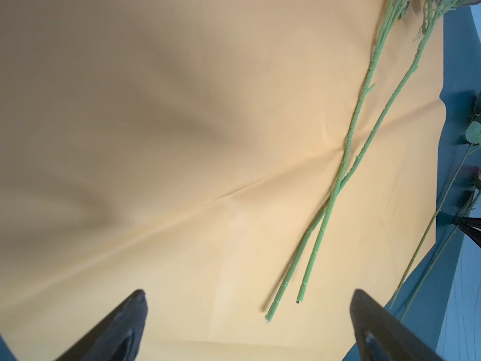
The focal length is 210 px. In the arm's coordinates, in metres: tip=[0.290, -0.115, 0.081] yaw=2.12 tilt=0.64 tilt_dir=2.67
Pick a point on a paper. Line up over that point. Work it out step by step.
Paper: pixel (148, 129)
Where the gripper would land: (191, 245)
Error right in the picture ≈ -0.023 m
Error up in the picture ≈ 0.075 m
Picture right, in the arm's axes = (cos(yaw), sin(yaw)) = (cos(2.12), sin(2.12)) = (-0.522, 0.853)
Picture up, in the arm's axes = (-sin(yaw), cos(yaw)) = (-0.853, -0.522)
Move = error right * picture right + error up * picture up = -0.023 * (-0.522, 0.853) + 0.075 * (-0.853, -0.522) = (-0.052, -0.059) m
Goal = tip + move = (0.290, -0.115) + (-0.052, -0.059) = (0.238, -0.174) m
Length of the move = sqrt((-0.052)^2 + (-0.059)^2) = 0.079 m
Lined up already (within 0.02 m)? 0.079 >= 0.02, so no
